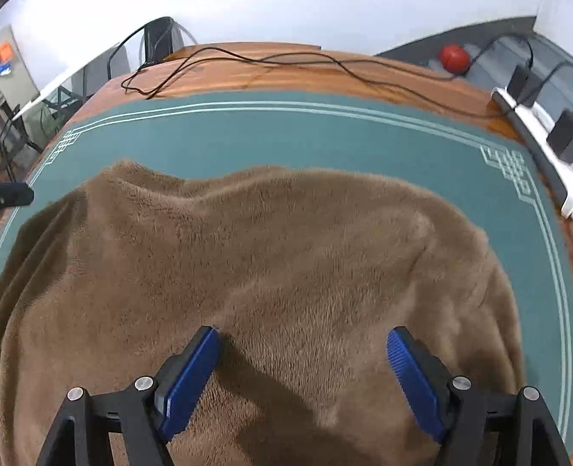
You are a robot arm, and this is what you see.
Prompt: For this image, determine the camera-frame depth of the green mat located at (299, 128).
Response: 253 mm

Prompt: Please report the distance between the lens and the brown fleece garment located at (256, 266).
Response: 152 mm

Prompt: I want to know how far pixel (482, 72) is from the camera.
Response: 970 mm

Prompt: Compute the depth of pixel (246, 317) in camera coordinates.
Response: 135 mm

